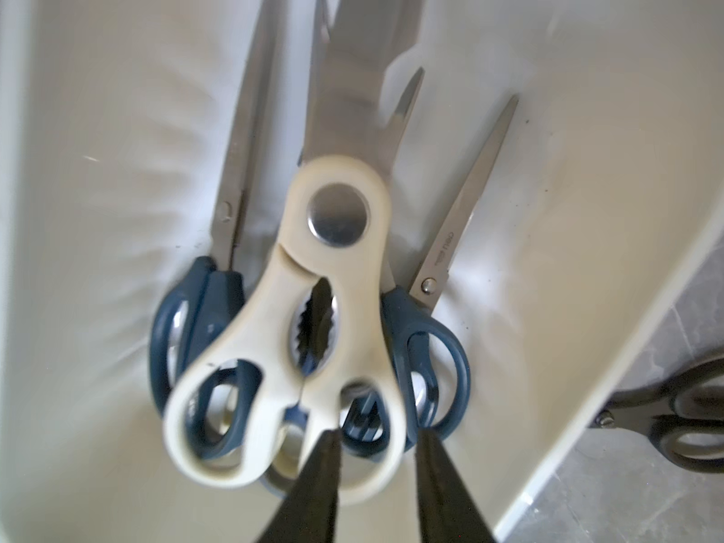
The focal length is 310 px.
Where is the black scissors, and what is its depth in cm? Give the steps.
Pixel: (678, 408)
Endpoints: (670, 461), (716, 358)
Apparent size = √((716 − 670)² + (461 − 358)²) = 113 px
Actual size ≈ 6.5 cm
Depth = focal length × actual size ÷ apparent size = 310 × 6.5 ÷ 113 = 17.8 cm
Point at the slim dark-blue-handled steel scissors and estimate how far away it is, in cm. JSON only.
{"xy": [202, 304], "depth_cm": 11.6}
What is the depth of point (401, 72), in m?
0.120
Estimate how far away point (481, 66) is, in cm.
12.1
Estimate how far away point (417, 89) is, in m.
0.120
